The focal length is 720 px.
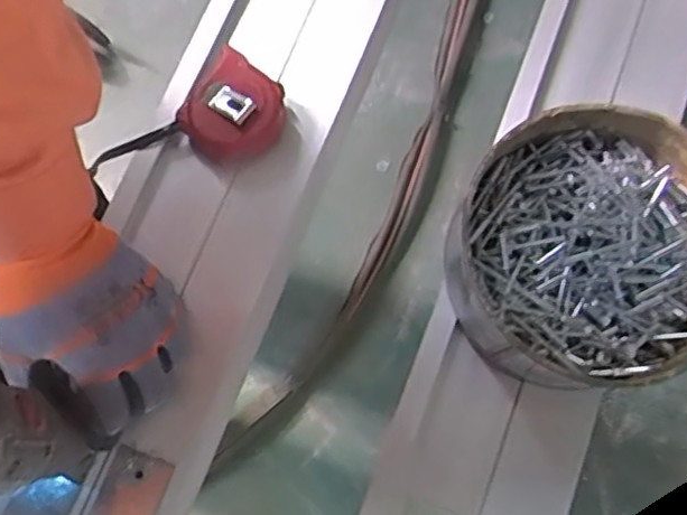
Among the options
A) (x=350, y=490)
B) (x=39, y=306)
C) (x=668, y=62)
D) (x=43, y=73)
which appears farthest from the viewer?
(x=350, y=490)

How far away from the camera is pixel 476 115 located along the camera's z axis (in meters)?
1.129

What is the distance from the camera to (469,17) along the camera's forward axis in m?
1.174

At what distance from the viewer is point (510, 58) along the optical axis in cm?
111.3

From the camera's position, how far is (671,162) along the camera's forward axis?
1.511 ft

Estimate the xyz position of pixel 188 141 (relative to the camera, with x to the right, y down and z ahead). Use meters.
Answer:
(-0.113, -0.085, 0.529)

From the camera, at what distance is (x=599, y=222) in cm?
45.4

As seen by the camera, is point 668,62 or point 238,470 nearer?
point 668,62

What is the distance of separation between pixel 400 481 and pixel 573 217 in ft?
0.677

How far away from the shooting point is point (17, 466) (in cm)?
34.6

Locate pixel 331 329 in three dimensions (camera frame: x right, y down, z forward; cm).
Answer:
(-1.8, 10.8, 107.9)

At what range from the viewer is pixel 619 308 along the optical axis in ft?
1.458

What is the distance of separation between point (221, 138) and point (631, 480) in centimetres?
88.8

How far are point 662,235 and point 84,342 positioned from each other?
0.362m

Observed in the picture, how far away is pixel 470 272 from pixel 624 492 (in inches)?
32.50

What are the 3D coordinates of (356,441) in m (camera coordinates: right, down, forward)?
(0.020, 0.268, 1.047)

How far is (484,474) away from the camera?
0.465m

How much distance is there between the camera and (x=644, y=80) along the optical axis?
746 millimetres

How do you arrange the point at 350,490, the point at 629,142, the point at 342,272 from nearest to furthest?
the point at 629,142 < the point at 350,490 < the point at 342,272

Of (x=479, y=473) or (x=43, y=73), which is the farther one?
(x=479, y=473)

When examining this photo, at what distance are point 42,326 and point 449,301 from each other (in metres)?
0.252

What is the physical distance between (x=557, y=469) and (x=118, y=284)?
0.974 ft

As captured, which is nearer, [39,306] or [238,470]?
[39,306]
